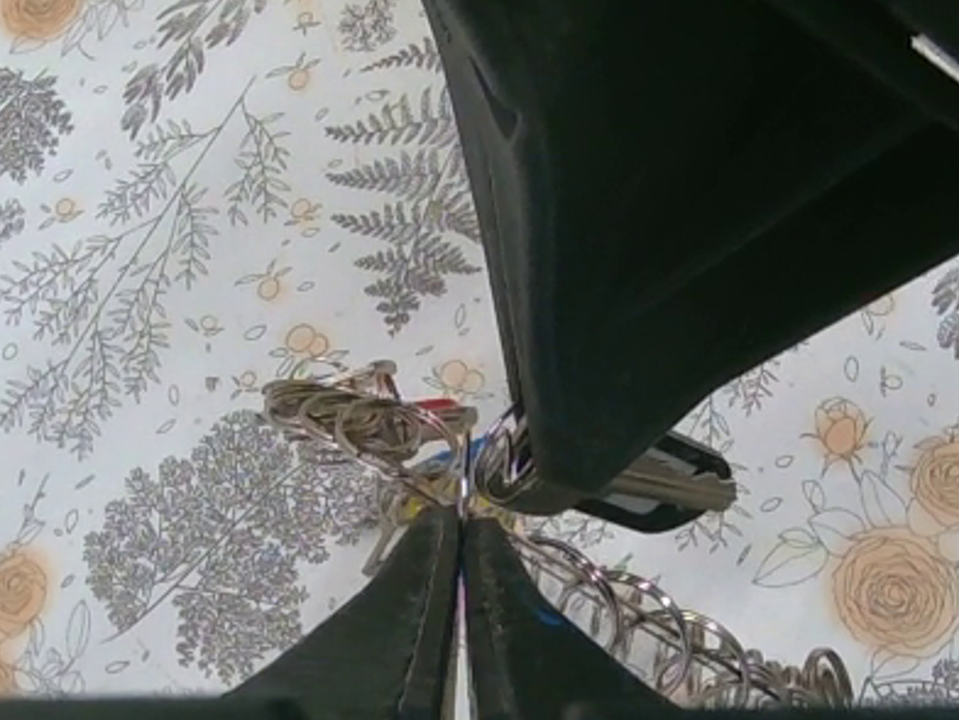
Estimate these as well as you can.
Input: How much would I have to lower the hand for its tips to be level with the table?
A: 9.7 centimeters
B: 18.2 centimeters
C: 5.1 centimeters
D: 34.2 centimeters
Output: B
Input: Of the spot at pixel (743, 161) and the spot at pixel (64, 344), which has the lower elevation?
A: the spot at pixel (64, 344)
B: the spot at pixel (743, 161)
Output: A
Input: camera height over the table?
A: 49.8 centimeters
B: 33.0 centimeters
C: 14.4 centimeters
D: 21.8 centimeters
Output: B
